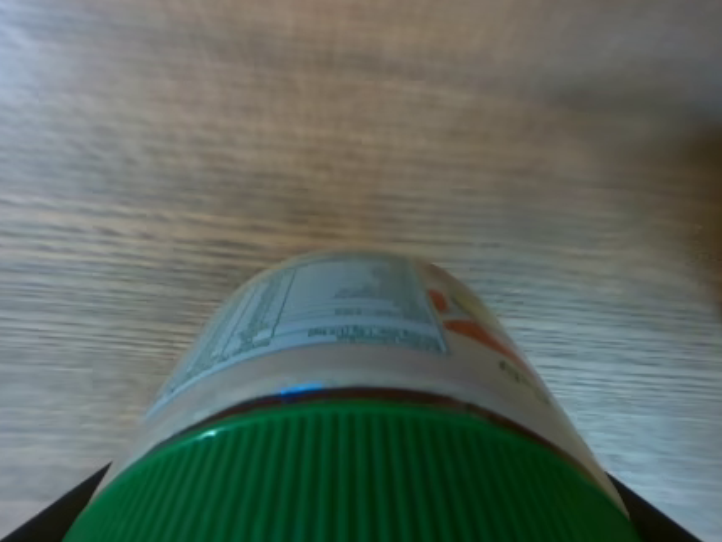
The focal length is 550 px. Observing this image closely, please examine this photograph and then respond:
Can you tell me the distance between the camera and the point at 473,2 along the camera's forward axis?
0.129 meters

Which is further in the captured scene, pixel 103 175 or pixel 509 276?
pixel 509 276

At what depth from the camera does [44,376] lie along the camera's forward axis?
0.151m

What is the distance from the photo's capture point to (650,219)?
15.5 cm

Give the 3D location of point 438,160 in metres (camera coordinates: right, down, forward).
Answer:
(0.020, -0.029, 0.142)

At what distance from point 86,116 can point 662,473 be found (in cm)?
21.2

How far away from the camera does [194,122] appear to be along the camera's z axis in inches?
5.18

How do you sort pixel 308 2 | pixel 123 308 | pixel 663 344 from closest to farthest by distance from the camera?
pixel 308 2 < pixel 123 308 < pixel 663 344

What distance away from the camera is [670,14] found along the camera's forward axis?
0.445 feet

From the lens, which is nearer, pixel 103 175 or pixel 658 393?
pixel 103 175

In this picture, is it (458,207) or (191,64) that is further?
(458,207)

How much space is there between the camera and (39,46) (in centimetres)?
12.2

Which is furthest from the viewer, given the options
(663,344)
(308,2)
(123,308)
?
(663,344)

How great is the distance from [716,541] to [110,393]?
0.225m

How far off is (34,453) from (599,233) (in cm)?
17.6

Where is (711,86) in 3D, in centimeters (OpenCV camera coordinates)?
(9.2, -4.9, 14.3)

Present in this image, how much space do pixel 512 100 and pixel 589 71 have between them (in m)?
0.021

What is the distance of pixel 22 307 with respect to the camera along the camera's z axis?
0.143 m

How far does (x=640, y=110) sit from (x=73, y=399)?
17.5 centimetres

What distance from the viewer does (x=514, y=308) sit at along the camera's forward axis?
0.525ft

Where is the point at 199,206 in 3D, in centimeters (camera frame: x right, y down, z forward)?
(-4.1, -1.7, 13.9)

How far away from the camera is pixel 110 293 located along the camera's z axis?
0.144 metres
